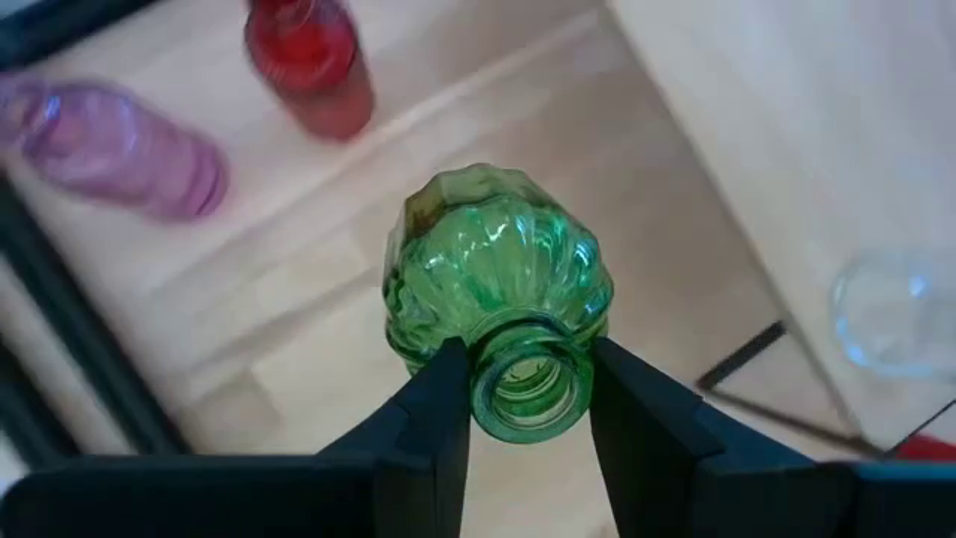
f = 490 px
Facing the same way as the lens, would the pink vase at [100, 147] be off to your left or right?

Left

Interpolating halfway from the red vase at [303, 47] toward the pink vase at [100, 147], is the new point to the right or left of where you started?

Left

If the camera were focused on the green vase at [499, 283], would switching to the pink vase at [100, 147] mean focusing farther away?

Yes

If the image were flipped top-to-bottom, would the red vase at [303, 47] lie to the left or right of the green vase at [499, 283]?

Left

With two side-by-side cameras at this spot, which would have the smaller pixel offset between views: the green vase at [499, 283] or the red vase at [303, 47]?

The red vase

Would a line sliding down from the top of the photo reach the pink vase at [100, 147] before the red vase at [303, 47]?

No

